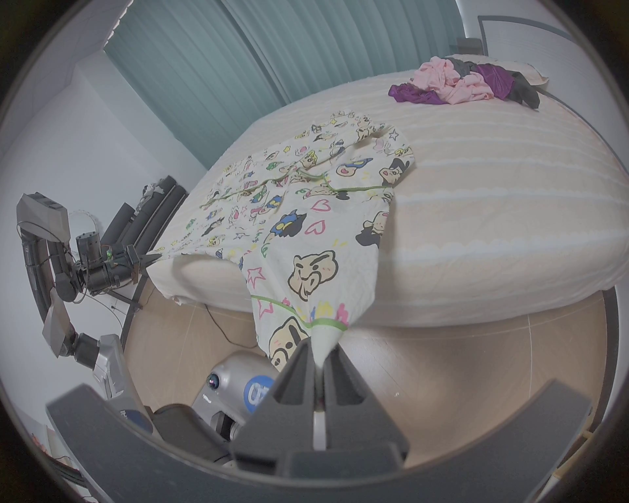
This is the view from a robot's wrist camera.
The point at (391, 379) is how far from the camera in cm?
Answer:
41.1 cm
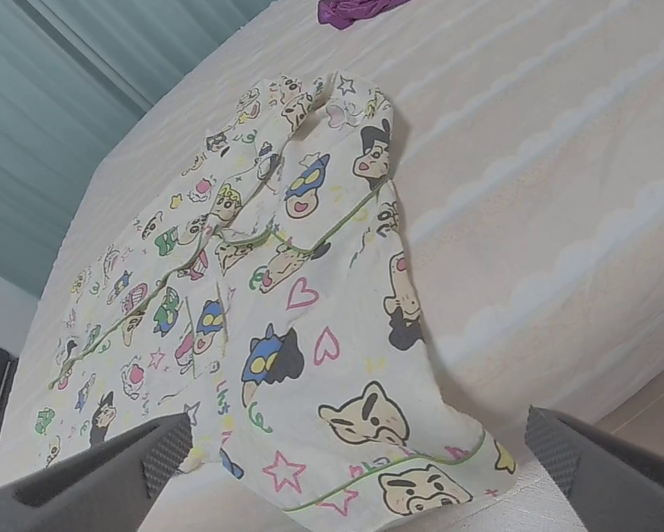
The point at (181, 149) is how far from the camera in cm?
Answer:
65.9 cm
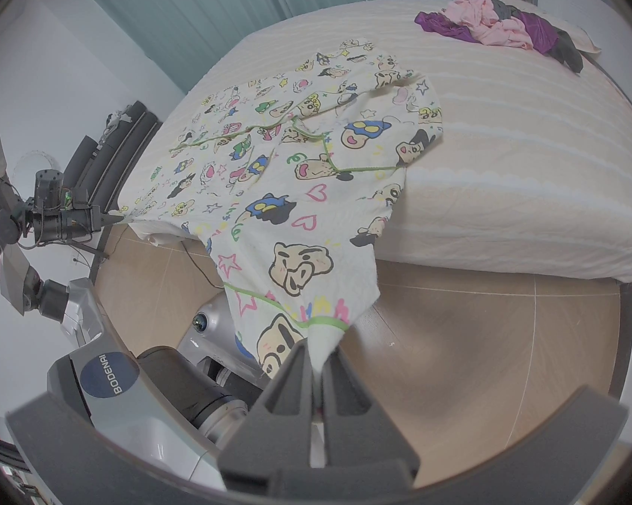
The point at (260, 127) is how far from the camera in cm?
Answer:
28.6 cm
